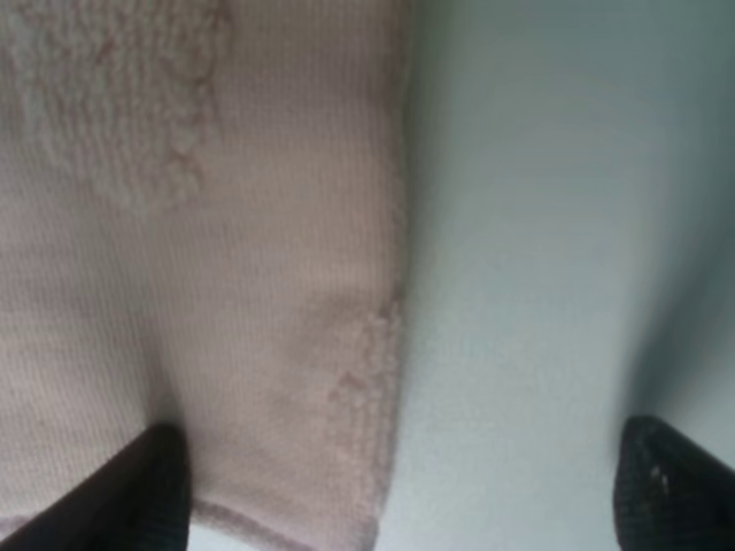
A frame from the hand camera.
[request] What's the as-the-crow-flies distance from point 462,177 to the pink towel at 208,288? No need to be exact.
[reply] Approximately 4 cm.
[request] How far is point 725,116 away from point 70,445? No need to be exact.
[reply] Just about 11 cm.
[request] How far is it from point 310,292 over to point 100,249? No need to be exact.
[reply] ~3 cm
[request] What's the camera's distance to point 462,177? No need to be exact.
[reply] About 10 cm.
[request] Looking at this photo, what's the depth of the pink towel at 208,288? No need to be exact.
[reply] The pink towel at 208,288 sits about 11 cm away.
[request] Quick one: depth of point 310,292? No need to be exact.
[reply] 11 cm from the camera.
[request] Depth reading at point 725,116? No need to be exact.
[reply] Approximately 10 cm.
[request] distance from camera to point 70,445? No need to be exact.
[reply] 12 cm.
